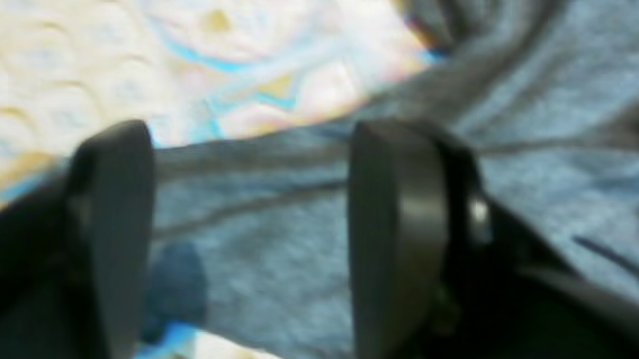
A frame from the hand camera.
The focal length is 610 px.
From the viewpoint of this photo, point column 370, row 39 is 0.29 m away.
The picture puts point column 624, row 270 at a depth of 0.30 m.
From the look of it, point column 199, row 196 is 0.26 m from the camera.
